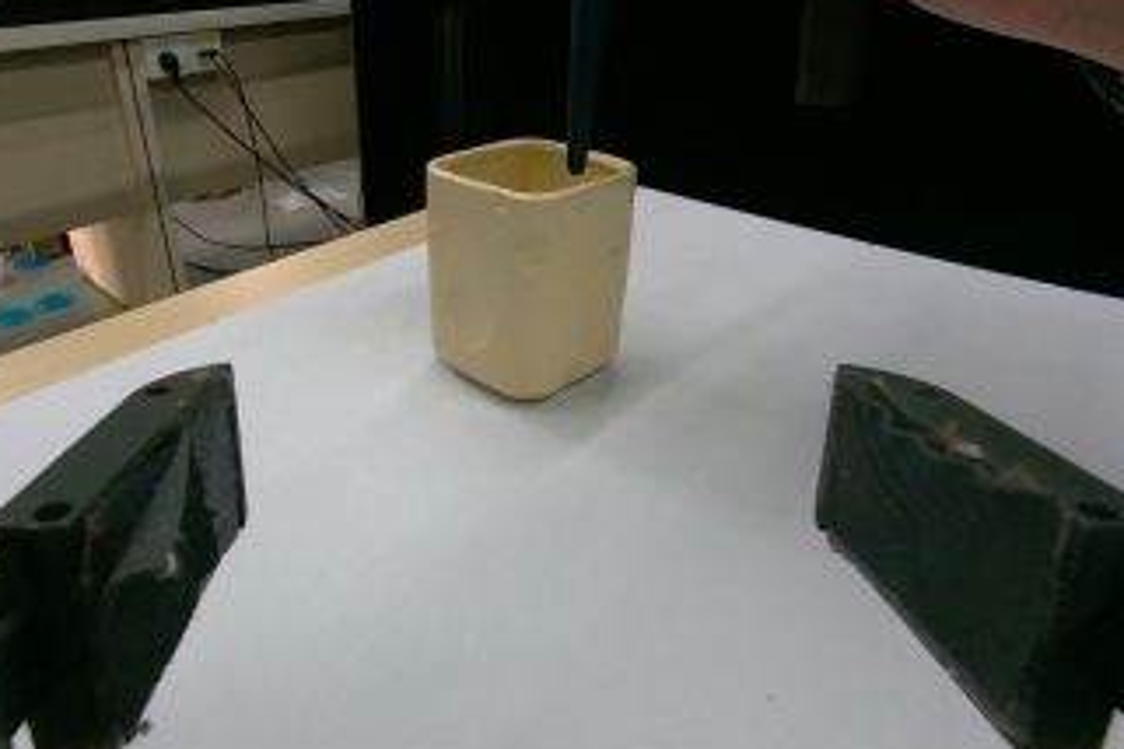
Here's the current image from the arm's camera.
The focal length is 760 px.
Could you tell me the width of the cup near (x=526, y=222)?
~9.6cm.
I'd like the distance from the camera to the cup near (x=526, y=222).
~33.3cm.
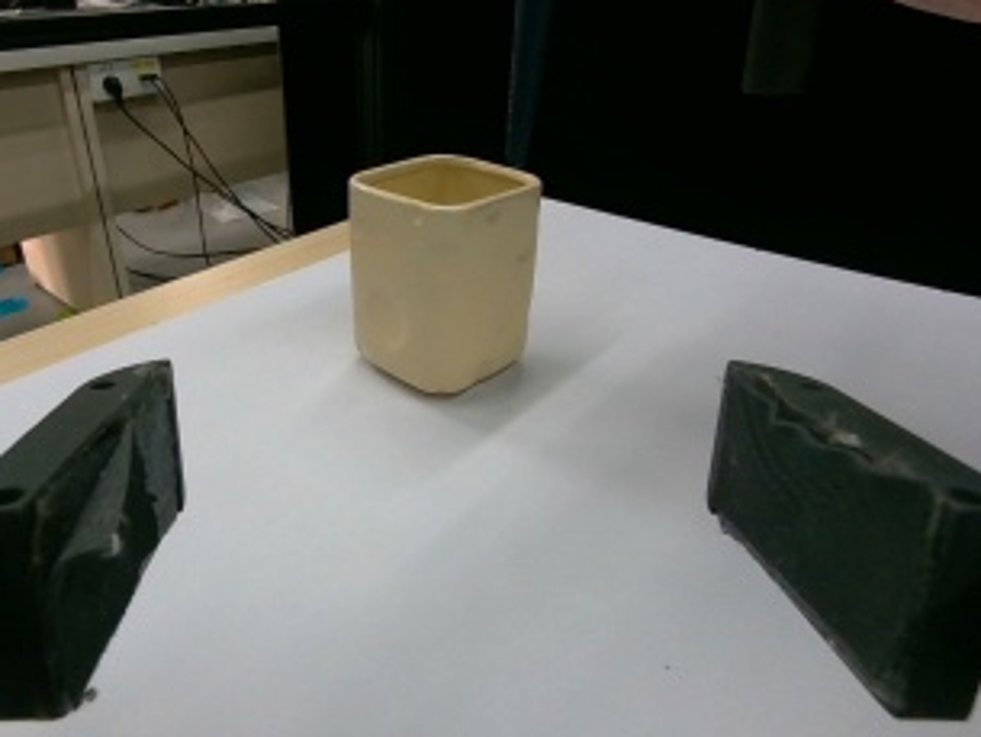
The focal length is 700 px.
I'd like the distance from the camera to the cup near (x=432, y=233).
~33.5cm.
